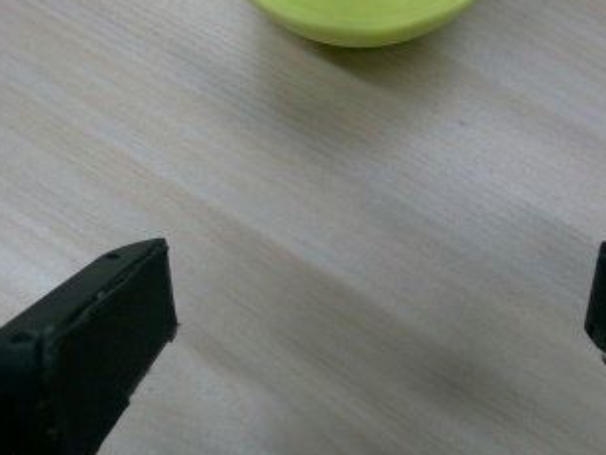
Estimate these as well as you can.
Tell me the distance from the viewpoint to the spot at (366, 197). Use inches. About 5.3 inches.
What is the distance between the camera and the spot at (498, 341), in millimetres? About 123 millimetres.
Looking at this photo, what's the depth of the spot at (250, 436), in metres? About 0.127 metres.
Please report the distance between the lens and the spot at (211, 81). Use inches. About 5.7 inches.
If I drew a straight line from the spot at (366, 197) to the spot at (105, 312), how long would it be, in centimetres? About 8.5 centimetres.
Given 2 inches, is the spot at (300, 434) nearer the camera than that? No.
